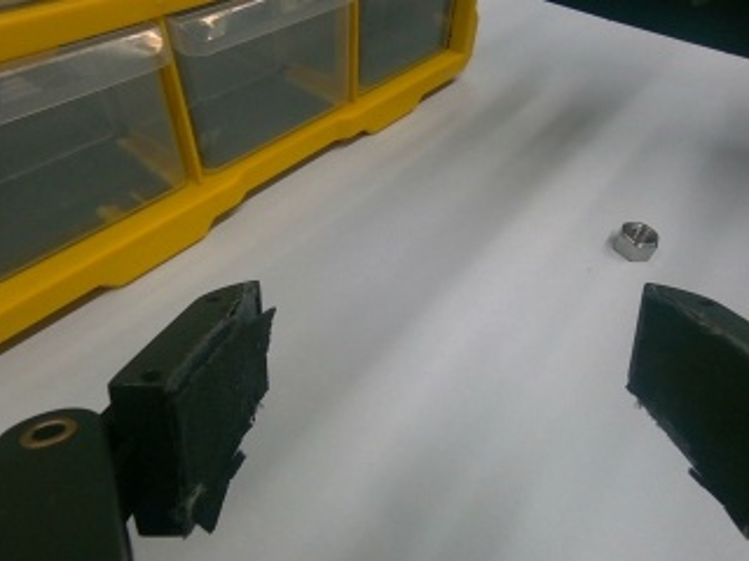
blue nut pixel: not in the image
the nut at x=635, y=239 span across: 0.022 m
